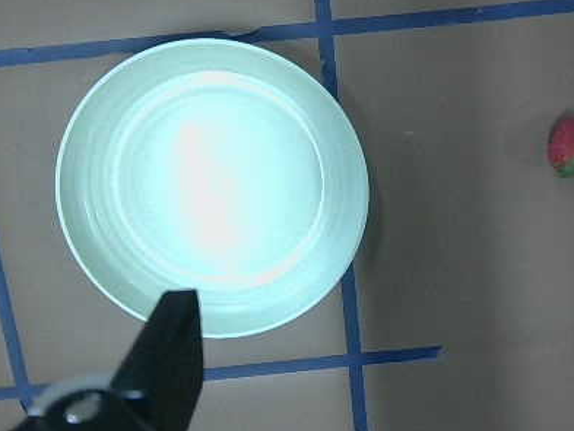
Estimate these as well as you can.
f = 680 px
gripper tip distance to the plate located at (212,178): 12.3 inches
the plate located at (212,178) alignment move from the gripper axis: left: 4.4 inches, down: 1.9 inches
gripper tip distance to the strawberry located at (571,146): 12.3 inches
